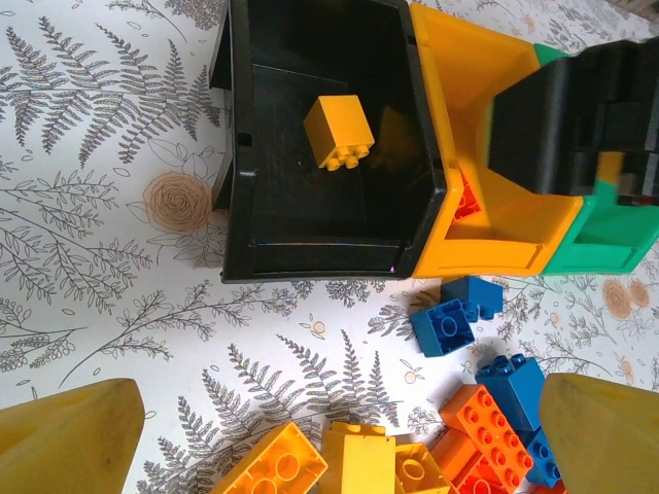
fingertips to the black rectangular plastic bin at pixel (305,220) along approach axis	7.2 inches
the yellow brick at pixel (337,129) approach depth from the fingertips	8.1 inches
closest to fingertips between the orange-yellow plastic bin at pixel (472,62) and the blue brick at pixel (513,381)	The blue brick
left or right from the jaws to the black rectangular plastic bin at pixel (305,220)	Left
the yellow brick at pixel (337,129) vertical offset from gripper line, end-effector frame	1.0 inches up
